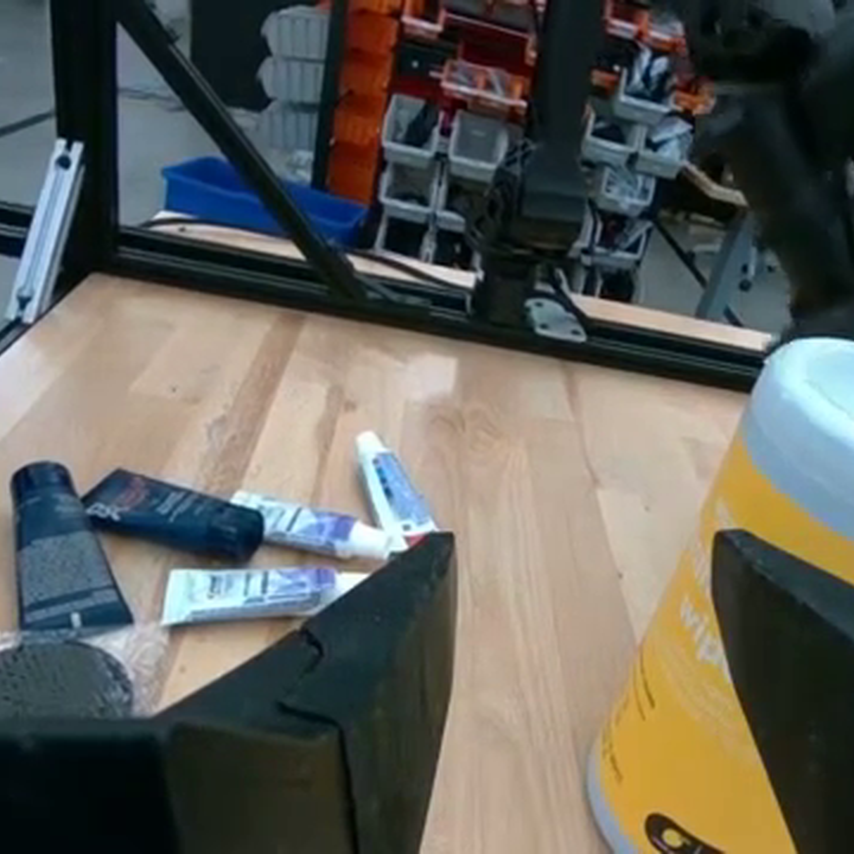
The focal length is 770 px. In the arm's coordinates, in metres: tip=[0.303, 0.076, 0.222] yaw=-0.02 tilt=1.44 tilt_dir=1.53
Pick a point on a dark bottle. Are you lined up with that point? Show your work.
Dark bottle: pixel (58, 544)
Where the gripper would land if lowered vertically: below the picture
Error right in the picture: about -0.195 m
Error up in the picture: about 0.209 m
Picture right, in the arm's axes = (cos(yaw), sin(yaw)) = (cos(-0.02), sin(-0.02)) = (1.000, -0.020)
Picture up, in the arm's axes = (-sin(yaw), cos(yaw)) = (0.020, 1.000)
Move = error right * picture right + error up * picture up = -0.195 * (1.000, -0.020) + 0.209 * (0.020, 1.000) = (-0.191, 0.213) m
Target = tip + move = (0.303, 0.076) + (-0.191, 0.213) = (0.112, 0.289) m
Distance to move = sqrt((-0.191)^2 + 0.213^2) = 0.286 m
Lined up (within 0.02 m)? 0.286 >= 0.02, so no
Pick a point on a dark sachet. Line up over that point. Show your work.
Dark sachet: pixel (174, 504)
Where the gripper would land if lowered vertically: below the picture
Error right in the picture: about -0.157 m
Error up in the picture: about 0.255 m
Picture right, in the arm's axes = (cos(yaw), sin(yaw)) = (cos(-0.02), sin(-0.02)) = (1.000, -0.020)
Picture up, in the arm's axes = (-sin(yaw), cos(yaw)) = (0.020, 1.000)
Move = error right * picture right + error up * picture up = -0.157 * (1.000, -0.020) + 0.255 * (0.020, 1.000) = (-0.152, 0.258) m
Target = tip + move = (0.303, 0.076) + (-0.152, 0.258) = (0.151, 0.334) m
Distance to move = sqrt((-0.152)^2 + 0.258^2) = 0.299 m
Already lined up (within 0.02 m)? 0.299 >= 0.02, so no
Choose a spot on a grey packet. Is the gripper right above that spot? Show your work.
Grey packet: pixel (27, 677)
Where the gripper would land if lowered vertically: below the picture
Error right in the picture: about -0.174 m
Error up in the picture: about 0.141 m
Picture right, in the arm's axes = (cos(yaw), sin(yaw)) = (cos(-0.02), sin(-0.02)) = (1.000, -0.020)
Picture up, in the arm's axes = (-sin(yaw), cos(yaw)) = (0.020, 1.000)
Move = error right * picture right + error up * picture up = -0.174 * (1.000, -0.020) + 0.141 * (0.020, 1.000) = (-0.171, 0.144) m
Target = tip + move = (0.303, 0.076) + (-0.171, 0.144) = (0.132, 0.220) m
Distance to move = sqrt((-0.171)^2 + 0.144^2) = 0.224 m
Lined up (within 0.02 m)? 0.224 >= 0.02, so no
